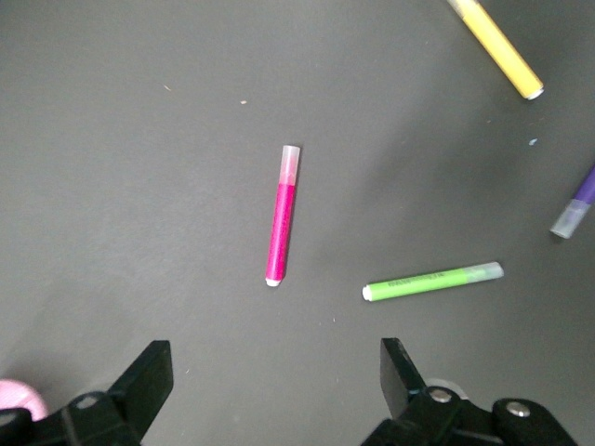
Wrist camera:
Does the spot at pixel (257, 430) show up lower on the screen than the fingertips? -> yes
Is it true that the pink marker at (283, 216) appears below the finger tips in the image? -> no
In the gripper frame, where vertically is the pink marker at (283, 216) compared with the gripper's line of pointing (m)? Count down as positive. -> -0.057
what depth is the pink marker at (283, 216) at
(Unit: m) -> 0.341
